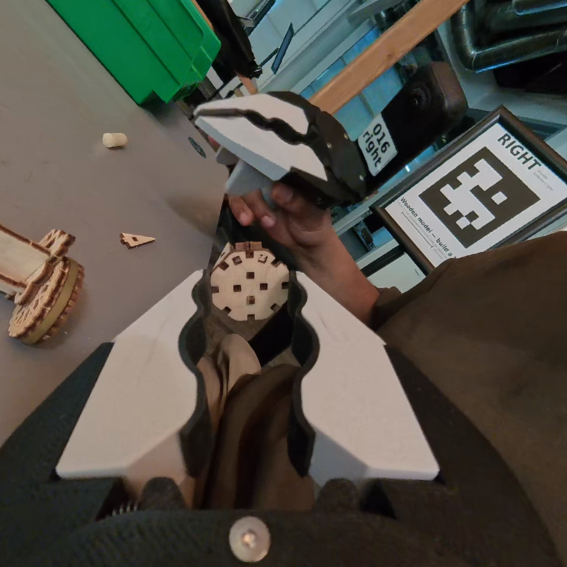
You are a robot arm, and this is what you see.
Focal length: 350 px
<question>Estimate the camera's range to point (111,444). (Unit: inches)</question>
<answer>Approx. 2.5in.</answer>
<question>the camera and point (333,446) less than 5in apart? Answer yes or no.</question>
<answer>Yes.</answer>
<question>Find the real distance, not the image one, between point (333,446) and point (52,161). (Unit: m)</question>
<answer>Approx. 0.225m.</answer>
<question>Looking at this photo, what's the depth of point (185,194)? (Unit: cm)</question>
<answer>Approx. 35.0cm.</answer>
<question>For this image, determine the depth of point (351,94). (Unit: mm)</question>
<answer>Approx. 2635mm.</answer>
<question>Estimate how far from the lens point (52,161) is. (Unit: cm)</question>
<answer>Approx. 20.0cm.</answer>
